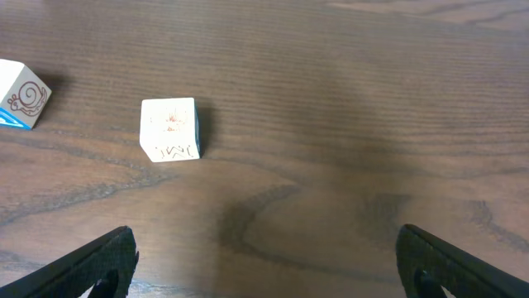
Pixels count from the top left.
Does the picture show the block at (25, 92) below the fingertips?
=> no
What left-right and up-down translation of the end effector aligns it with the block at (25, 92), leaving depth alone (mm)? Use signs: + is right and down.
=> -143, -35
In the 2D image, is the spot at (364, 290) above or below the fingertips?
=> below
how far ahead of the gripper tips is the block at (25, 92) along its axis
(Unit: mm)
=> 86
